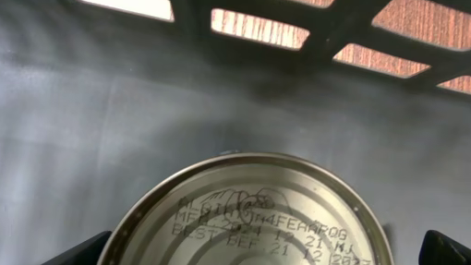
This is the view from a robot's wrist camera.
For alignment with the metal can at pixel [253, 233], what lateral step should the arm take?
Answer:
left: 0.4 centimetres
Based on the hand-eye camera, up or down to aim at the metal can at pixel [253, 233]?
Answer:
up
